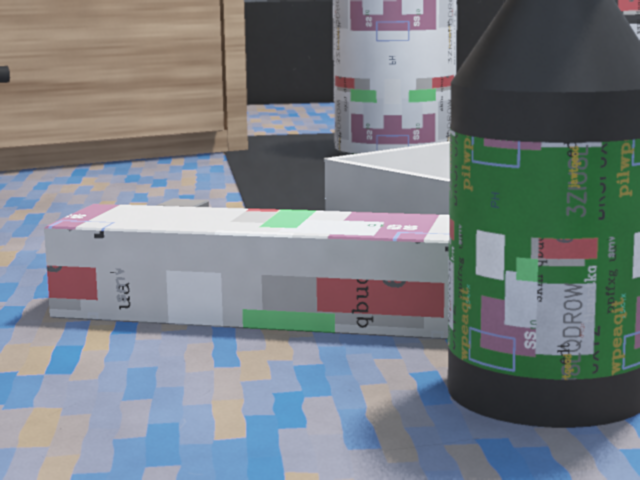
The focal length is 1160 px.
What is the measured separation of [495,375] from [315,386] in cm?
6.3

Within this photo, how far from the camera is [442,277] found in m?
0.418

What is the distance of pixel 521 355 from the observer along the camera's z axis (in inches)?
13.32

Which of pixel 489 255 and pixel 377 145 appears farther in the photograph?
pixel 377 145

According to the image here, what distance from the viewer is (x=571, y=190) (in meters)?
0.324

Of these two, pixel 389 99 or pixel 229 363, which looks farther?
pixel 389 99

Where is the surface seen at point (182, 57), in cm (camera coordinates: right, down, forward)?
(-9.8, -13.0, 83.2)

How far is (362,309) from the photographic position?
427 millimetres

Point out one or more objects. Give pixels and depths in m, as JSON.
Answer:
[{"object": "box", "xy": [252, 269], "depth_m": 0.434}]

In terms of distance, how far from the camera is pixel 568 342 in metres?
0.334

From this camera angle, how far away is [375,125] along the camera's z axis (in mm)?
801

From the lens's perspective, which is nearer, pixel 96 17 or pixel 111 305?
pixel 111 305

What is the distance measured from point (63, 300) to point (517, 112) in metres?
0.211

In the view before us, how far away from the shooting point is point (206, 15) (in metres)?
0.834

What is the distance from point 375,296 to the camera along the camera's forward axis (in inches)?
16.74

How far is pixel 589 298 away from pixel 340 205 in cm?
29.1

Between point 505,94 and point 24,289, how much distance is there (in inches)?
10.16

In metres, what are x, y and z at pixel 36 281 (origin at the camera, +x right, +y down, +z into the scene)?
(-0.125, 0.018, 0.513)
